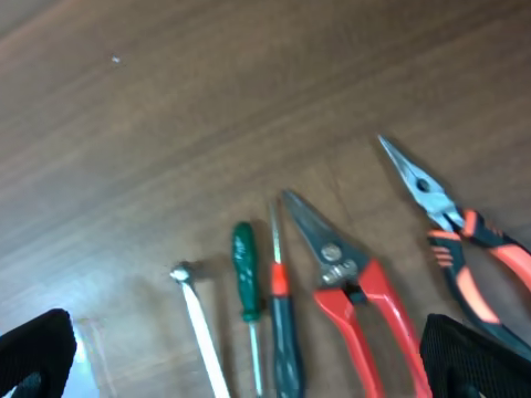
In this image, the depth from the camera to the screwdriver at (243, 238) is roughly 0.269 m.
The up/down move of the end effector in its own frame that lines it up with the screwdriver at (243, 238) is 0.068 m down.
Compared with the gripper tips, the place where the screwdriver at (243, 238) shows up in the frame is higher.
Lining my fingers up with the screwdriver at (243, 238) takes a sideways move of 0.003 m to the left.
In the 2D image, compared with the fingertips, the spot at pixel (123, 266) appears higher.
